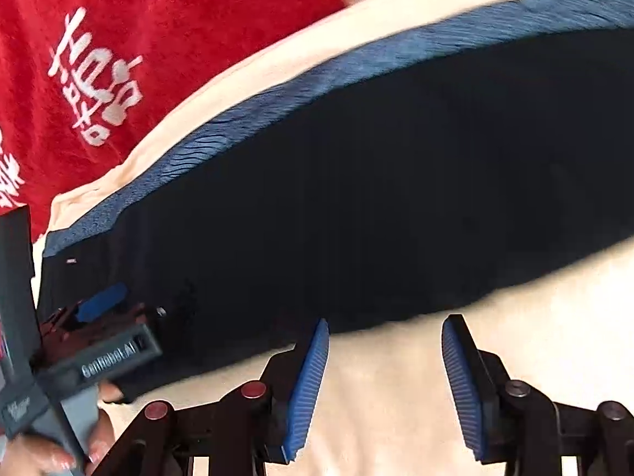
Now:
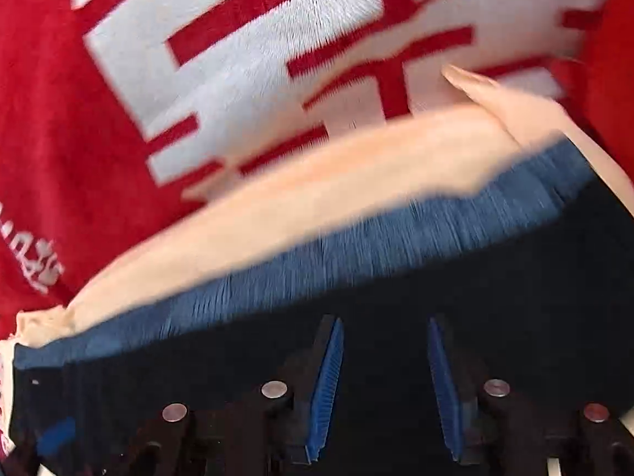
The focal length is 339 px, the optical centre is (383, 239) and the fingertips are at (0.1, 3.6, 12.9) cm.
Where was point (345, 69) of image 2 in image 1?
out of view
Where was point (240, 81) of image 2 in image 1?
out of view
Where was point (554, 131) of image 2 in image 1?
out of view
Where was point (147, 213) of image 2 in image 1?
[289, 2]
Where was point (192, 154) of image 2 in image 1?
out of view
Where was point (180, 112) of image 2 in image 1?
out of view
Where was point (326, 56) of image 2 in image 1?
out of view
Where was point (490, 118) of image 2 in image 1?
out of view
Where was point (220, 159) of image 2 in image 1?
out of view
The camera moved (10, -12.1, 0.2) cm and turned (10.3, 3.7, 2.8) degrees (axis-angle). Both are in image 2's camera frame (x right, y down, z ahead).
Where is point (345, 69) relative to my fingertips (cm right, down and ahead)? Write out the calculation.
Same point in image 1: out of view, so can't triangulate
Estimated depth ≈ 18.0 cm
Right of the camera ≈ -2.2 cm
Down from the camera ≈ -10.0 cm
From the fingertips = (right, down, depth) − fingertips = (-2.2, -10.0, 18.0) − (0.1, 3.6, 12.9) = (-2.3, -13.6, 5.1) cm
Between the fingers? no
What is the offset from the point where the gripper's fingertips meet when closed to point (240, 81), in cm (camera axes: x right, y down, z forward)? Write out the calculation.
Same point in image 1: out of view, so can't triangulate
Estimated depth ≈ 16.6 cm
Right of the camera ≈ -8.2 cm
Down from the camera ≈ -9.0 cm
From the fingertips = (right, down, depth) − fingertips = (-8.2, -9.0, 16.6) − (0.1, 3.6, 12.9) = (-8.3, -12.6, 3.7) cm
Between the fingers? no
